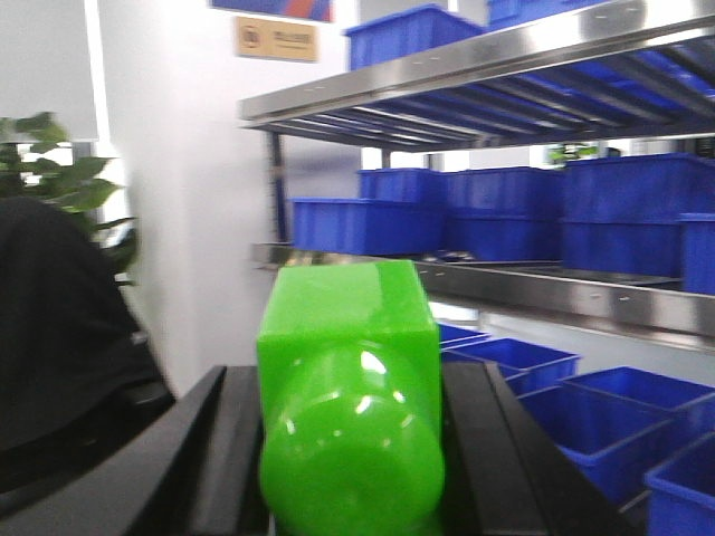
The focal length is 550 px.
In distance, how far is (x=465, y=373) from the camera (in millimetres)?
107

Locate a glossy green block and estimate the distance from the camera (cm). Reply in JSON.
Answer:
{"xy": [348, 336], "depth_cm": 9.1}

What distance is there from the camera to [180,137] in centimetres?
203.9

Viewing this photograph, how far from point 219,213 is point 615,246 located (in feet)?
4.477

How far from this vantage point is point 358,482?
3.23 inches

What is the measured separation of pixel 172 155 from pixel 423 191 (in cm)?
94.3

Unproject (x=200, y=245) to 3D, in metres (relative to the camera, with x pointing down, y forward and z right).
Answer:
(0.008, 2.123, -0.544)

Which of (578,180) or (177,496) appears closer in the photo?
(177,496)

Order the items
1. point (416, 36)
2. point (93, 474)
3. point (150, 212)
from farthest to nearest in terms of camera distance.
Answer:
point (150, 212) > point (416, 36) > point (93, 474)

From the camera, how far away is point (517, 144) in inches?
85.06

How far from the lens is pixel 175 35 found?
78.22 inches

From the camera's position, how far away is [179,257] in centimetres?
214.9

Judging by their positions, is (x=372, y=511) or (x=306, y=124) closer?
(x=372, y=511)

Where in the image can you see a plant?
(56, 183)

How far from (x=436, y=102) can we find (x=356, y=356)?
1.644 meters

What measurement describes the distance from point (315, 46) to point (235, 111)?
0.460m

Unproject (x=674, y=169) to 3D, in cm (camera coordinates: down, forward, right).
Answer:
(-19.5, 150.2, 87.0)

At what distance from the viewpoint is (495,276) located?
1291 millimetres

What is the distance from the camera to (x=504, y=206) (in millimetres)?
1866
